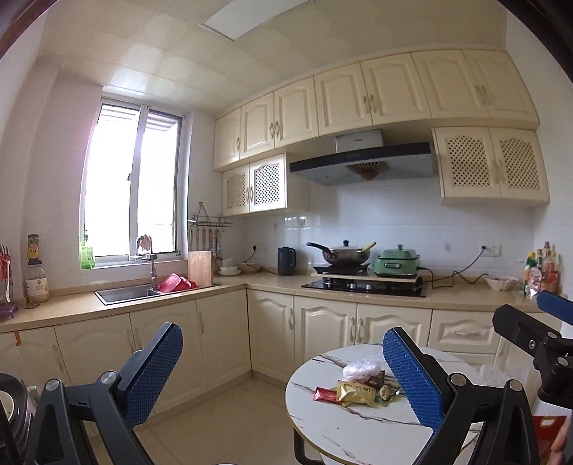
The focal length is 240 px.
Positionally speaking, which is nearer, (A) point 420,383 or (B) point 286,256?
(A) point 420,383

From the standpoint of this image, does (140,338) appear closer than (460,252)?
Yes

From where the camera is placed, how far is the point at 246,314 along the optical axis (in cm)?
180.4

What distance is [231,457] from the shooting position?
812 mm

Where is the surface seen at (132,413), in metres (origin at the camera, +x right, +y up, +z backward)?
(-0.056, -0.063, -0.057)

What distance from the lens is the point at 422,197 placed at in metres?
1.66

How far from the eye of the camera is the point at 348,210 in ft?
6.59

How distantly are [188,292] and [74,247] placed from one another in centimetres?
94.3

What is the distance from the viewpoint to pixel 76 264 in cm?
124.3

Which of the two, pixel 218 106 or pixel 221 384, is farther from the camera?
pixel 218 106

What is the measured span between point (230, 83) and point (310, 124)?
2.839 feet

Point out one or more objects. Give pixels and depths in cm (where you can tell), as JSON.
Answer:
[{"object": "crumpled clear plastic bag", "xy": [362, 369]}, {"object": "green wrapper", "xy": [385, 393], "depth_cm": 40.2}, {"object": "red wrapper", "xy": [322, 393], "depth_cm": 43.0}, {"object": "round white marble-look table", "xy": [343, 424]}, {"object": "gold snack wrapper", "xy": [354, 393], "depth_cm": 41.2}]

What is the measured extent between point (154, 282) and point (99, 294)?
46.0 cm

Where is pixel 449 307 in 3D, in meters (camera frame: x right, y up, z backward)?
(0.833, -0.356, -1.008)

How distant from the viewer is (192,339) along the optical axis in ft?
4.55

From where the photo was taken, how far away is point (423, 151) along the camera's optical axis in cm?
119.4

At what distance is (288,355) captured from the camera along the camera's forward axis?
158.9 cm

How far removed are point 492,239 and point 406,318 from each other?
3.185ft
